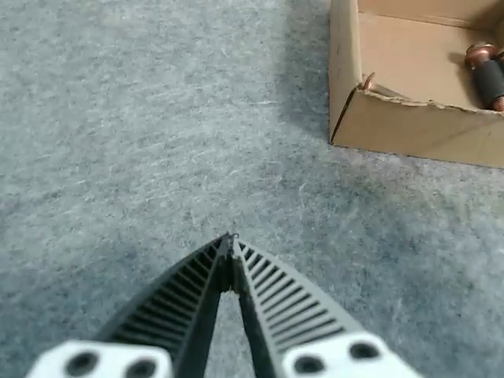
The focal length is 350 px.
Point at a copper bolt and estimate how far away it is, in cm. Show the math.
Position in the image: (482, 51)
Opposite edges: (474, 44), (484, 61)
Size in the image = √((484 - 474)² + (61 - 44)²) = 20 px
Physical size ≈ 1.6 cm
Depth = focal length × physical size / size in the image = 350 × 1.6 / 20 = 28.0 cm
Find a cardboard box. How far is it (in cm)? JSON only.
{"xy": [413, 42], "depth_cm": 29.2}
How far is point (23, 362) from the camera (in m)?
0.153
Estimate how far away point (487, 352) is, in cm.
17.1
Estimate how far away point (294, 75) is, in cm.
26.4
